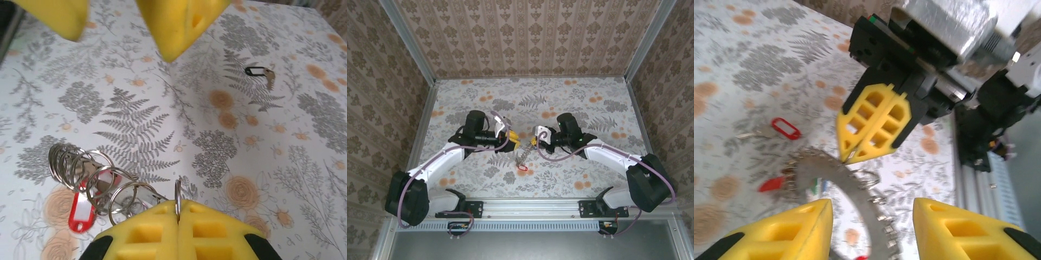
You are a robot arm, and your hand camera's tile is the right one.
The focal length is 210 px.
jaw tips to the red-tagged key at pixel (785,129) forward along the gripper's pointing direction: 22.4 cm
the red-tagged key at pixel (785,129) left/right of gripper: left
